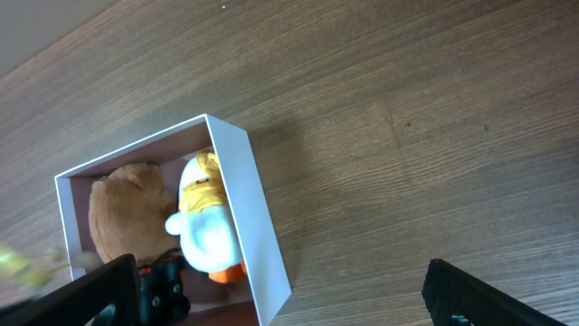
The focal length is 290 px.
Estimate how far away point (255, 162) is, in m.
0.34
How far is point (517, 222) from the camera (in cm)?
26.9
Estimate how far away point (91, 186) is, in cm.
32.5
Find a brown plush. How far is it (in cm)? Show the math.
Pixel: (131, 203)
Opposite edges: (127, 165), (137, 263)
Apparent size = sqrt((137 - 127)^2 + (263 - 165)^2) = 99 px
True size: about 10.2 cm
Depth = focal length * true size / apparent size = 290 * 10.2 / 99 = 29.9 cm
